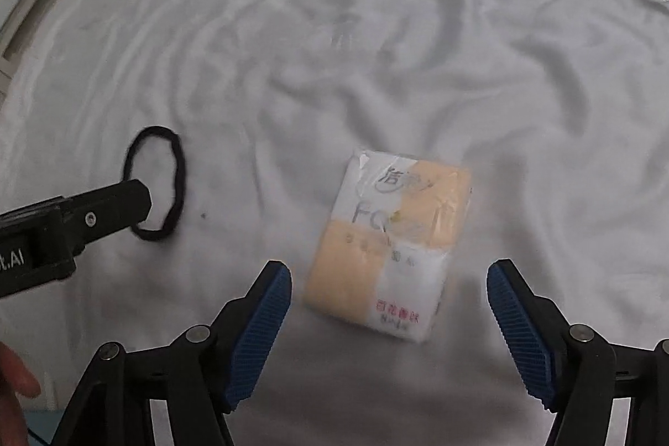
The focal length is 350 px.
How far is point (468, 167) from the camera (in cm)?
14.5
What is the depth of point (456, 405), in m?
0.114
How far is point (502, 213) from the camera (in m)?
0.136
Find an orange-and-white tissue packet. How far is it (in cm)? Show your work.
Position in the image: (391, 249)
Edges: (362, 325), (414, 159)
Size in pixels = √((414 - 362)² + (325 - 159)²) = 174 px
Real size ≈ 6.8 cm
Distance from the camera = focal length × real size / size in pixels = 350 × 6.8 / 174 = 13.7 cm
